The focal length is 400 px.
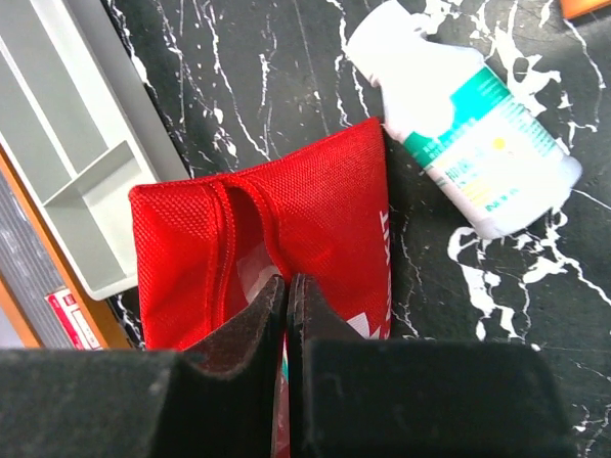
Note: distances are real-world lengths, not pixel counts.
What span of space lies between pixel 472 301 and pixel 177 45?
0.23m

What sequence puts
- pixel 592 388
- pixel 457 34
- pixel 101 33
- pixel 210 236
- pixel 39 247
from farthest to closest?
pixel 39 247, pixel 101 33, pixel 592 388, pixel 457 34, pixel 210 236

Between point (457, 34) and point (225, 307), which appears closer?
point (225, 307)

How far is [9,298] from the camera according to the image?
0.46 metres

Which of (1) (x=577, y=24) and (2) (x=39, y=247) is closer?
(1) (x=577, y=24)

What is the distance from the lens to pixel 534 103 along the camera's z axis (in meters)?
0.17

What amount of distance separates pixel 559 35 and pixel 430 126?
0.07m

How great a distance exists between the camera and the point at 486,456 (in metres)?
0.03

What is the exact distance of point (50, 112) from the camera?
11.22 inches

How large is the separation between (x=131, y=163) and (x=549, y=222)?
275 mm

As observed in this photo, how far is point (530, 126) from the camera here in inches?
5.38

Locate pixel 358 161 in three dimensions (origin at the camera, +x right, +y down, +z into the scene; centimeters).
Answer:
(2.2, -2.8, 16.6)

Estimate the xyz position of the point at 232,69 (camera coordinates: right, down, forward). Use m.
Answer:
(-0.042, -0.093, 0.235)

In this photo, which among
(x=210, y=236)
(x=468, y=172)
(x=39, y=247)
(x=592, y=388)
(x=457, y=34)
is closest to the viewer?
(x=210, y=236)

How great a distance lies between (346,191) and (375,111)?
6.7 centimetres

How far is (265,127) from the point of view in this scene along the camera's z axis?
9.36 inches

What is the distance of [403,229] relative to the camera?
217 millimetres

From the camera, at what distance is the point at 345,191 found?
157 millimetres

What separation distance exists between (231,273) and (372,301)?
0.07m

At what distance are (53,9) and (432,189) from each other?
0.29 metres

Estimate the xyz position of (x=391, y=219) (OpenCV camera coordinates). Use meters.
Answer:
(0.047, -0.005, 0.219)

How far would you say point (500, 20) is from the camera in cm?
16.5
